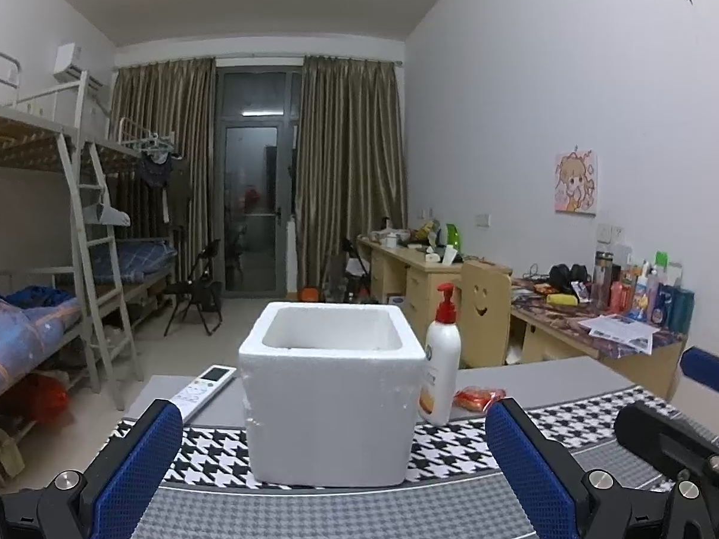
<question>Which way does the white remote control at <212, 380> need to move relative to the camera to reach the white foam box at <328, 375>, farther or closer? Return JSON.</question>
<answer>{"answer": "closer"}</answer>
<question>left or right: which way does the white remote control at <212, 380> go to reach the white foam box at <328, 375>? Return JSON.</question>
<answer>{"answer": "right"}</answer>
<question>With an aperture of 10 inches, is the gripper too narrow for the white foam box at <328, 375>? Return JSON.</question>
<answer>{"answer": false}</answer>
